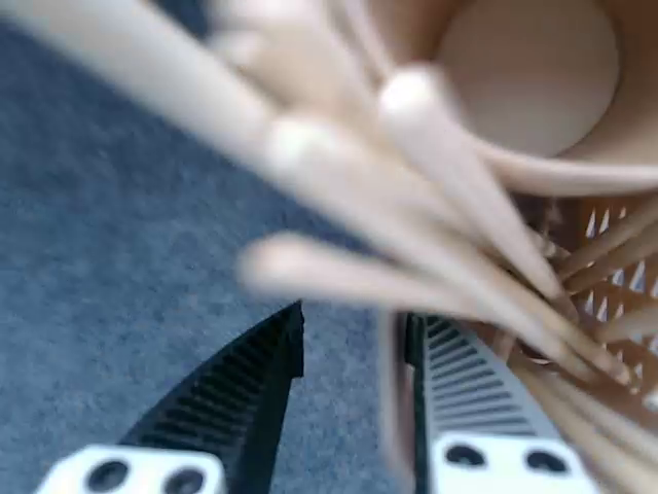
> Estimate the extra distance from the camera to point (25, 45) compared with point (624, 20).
2.3 in
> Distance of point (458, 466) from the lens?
2.9 in
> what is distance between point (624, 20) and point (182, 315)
10.3 in
